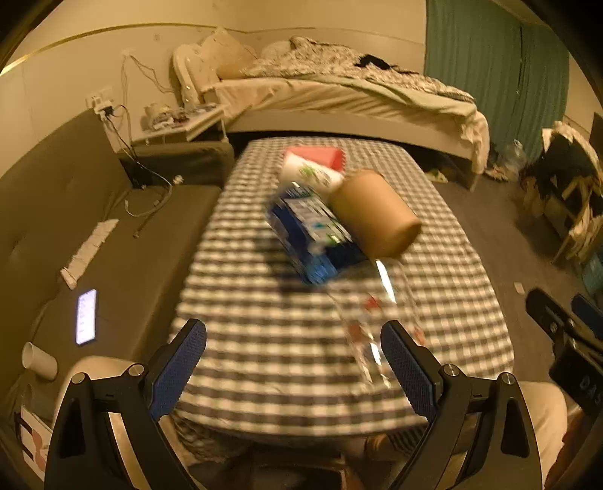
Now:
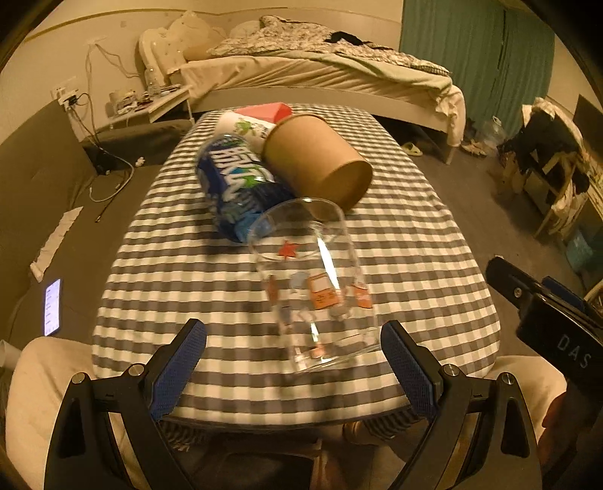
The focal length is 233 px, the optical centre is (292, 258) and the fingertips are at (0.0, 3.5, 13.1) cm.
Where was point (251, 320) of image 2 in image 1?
[327, 352]
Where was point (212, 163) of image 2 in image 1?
[291, 213]
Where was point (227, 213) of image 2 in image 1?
[312, 264]
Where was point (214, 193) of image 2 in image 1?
[297, 244]
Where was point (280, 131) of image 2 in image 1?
[348, 187]
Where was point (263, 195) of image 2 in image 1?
[341, 250]
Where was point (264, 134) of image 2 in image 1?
[326, 182]
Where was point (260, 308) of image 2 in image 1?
[333, 342]
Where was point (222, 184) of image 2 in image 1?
[306, 237]
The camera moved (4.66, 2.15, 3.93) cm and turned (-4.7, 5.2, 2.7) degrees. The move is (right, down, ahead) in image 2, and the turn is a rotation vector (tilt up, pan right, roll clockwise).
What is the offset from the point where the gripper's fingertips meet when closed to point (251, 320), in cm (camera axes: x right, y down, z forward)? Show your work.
Match in image 1: (327, 352)
Lens distortion: small
With the camera's turn undone = (327, 352) rotated by (4.7, -5.2, -2.7) degrees = (309, 328)
Disparity in x = 309 - 251 = 58 px
Pixels from centre = 309 - 292 = 17 px
Depth = (focal length * move right - pixels from centre * move ahead) / disparity = (233 * 4.66 - 17 * 3.93) / 58 = (1085.78 - 66.81) / 58 = 1018.97 / 58 = 17.6 cm
Right of the camera: about -3.2 cm
Down from the camera: about 4.9 cm
From the fingertips = (right, down, depth) - fingertips = (-3.2, 4.9, 17.6) - (0.0, 3.5, 13.1) = (-3.2, 1.4, 4.5) cm
Between the fingers? no
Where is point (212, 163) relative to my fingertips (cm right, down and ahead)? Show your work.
Match in image 1: (291, 213)
Lens distortion: too large to triangulate
Depth: about 18.6 cm
Right of the camera: about -7.1 cm
Down from the camera: about -8.4 cm
From the fingertips = (right, down, depth) - fingertips = (-7.1, -8.4, 18.6) - (0.0, 3.5, 13.1) = (-7.1, -11.9, 5.5) cm
Between the fingers? no
